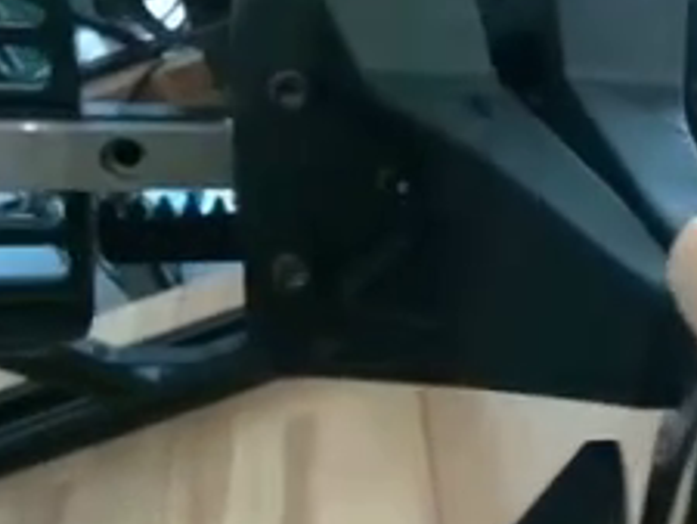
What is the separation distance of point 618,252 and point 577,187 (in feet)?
0.041

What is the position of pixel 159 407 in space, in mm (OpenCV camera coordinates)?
(-99, 81, 589)

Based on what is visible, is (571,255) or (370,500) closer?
(571,255)

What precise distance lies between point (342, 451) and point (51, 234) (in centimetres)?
34.7

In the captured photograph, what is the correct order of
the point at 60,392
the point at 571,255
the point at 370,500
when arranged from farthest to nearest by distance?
1. the point at 60,392
2. the point at 370,500
3. the point at 571,255

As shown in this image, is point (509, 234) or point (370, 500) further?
point (370, 500)

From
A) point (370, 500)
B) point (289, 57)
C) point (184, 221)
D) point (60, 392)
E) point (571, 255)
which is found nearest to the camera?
point (571, 255)

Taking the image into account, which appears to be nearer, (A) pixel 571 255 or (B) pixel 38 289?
(A) pixel 571 255

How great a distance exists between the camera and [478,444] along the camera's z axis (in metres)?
0.455

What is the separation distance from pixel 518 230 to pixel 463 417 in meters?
0.382

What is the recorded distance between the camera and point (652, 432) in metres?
0.412

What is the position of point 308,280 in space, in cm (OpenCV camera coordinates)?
(-0.5, 0.3, 14.0)

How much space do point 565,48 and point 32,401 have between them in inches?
21.54

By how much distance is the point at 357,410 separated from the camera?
1.712 feet

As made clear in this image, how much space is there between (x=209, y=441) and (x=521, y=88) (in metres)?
0.434

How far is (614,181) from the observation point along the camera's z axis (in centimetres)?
11.0

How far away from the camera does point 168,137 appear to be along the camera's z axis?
0.150 meters

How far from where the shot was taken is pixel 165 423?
0.590 metres

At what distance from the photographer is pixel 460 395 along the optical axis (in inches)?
19.54

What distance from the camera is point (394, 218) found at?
136 millimetres

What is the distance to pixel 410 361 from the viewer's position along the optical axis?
0.132 m

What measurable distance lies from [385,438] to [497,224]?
38.9 cm

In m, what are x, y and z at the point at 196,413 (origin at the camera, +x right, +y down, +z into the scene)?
(-0.079, 0.084, 0.583)
